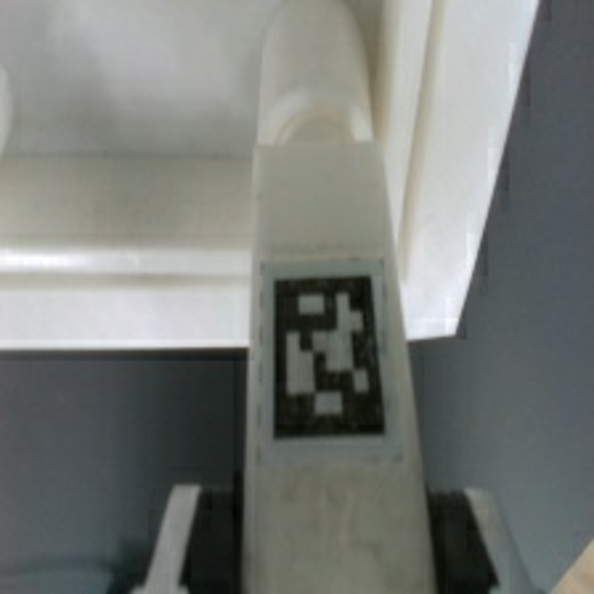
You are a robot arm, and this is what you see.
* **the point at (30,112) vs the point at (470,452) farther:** the point at (470,452)
